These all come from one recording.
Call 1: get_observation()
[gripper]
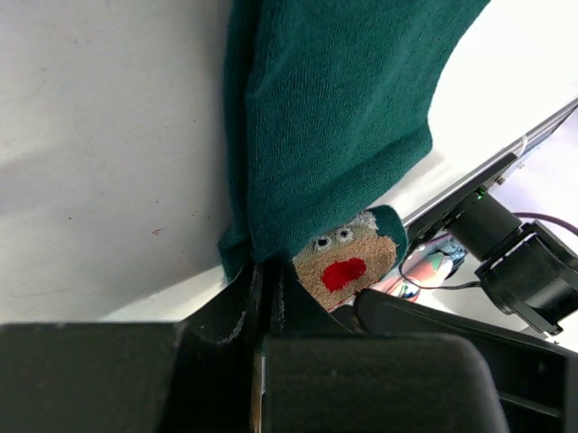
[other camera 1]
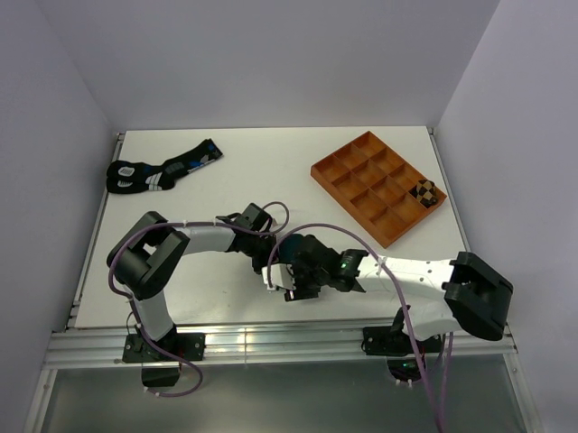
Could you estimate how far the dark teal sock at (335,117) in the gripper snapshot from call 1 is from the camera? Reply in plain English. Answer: Along the camera's viewing axis, the dark teal sock at (335,117) in the gripper snapshot from call 1 is 103mm out.
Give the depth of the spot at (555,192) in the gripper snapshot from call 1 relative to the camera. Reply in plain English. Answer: The distance from the camera to the spot at (555,192) in the gripper snapshot from call 1 comes out to 598mm.
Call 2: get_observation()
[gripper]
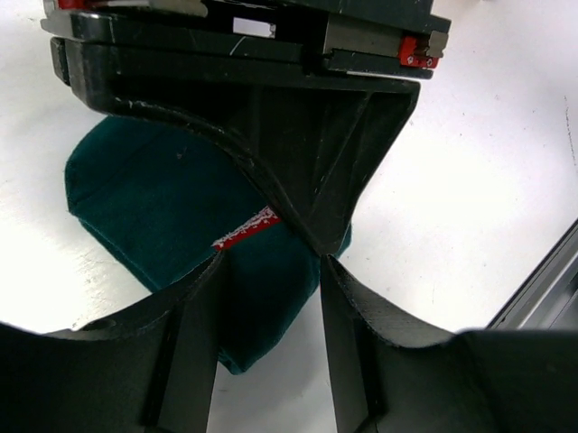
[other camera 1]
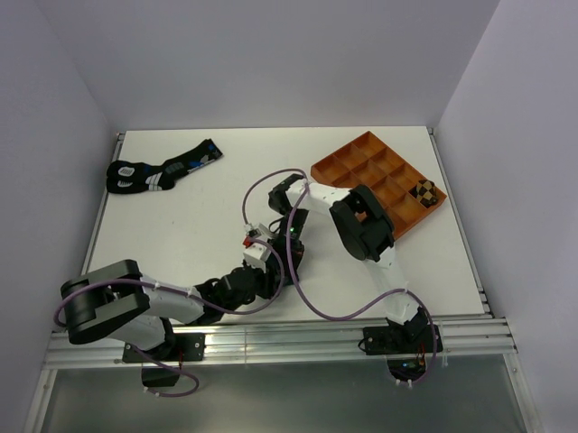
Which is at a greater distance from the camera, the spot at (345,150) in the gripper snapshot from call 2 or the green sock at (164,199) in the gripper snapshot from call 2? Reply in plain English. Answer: Measured from the camera, the farther of the spot at (345,150) in the gripper snapshot from call 2 and the green sock at (164,199) in the gripper snapshot from call 2 is the green sock at (164,199) in the gripper snapshot from call 2.
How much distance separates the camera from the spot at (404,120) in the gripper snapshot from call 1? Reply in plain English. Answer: Measured from the camera, the spot at (404,120) in the gripper snapshot from call 1 is 135mm away.
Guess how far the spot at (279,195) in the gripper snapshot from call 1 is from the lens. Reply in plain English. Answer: The distance from the camera to the spot at (279,195) in the gripper snapshot from call 1 is 114mm.
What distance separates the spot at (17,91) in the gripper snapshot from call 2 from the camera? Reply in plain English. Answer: The spot at (17,91) in the gripper snapshot from call 2 sits 159mm from the camera.
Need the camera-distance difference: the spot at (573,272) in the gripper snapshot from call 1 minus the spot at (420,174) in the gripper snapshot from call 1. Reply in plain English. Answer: Relative to the spot at (420,174) in the gripper snapshot from call 1, the spot at (573,272) in the gripper snapshot from call 1 is further back by 86mm.
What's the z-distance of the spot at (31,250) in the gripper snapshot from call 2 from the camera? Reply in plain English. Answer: Judging by eye, the spot at (31,250) in the gripper snapshot from call 2 is 147mm from the camera.
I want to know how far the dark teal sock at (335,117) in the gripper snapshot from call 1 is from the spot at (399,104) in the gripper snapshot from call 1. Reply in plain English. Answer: Between the dark teal sock at (335,117) in the gripper snapshot from call 1 and the spot at (399,104) in the gripper snapshot from call 1, the distance is 35mm.
